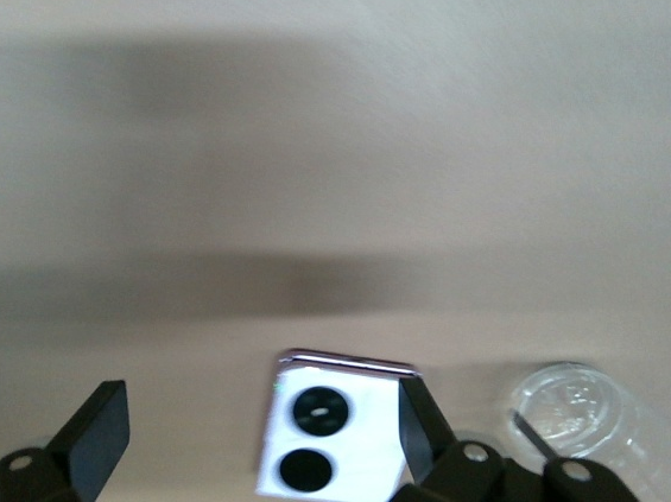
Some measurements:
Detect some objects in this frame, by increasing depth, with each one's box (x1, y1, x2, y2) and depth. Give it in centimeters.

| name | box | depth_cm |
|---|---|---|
| white smartphone | [257, 349, 419, 502] | 23.7 |
| clear glass cup | [508, 363, 671, 502] | 24.6 |

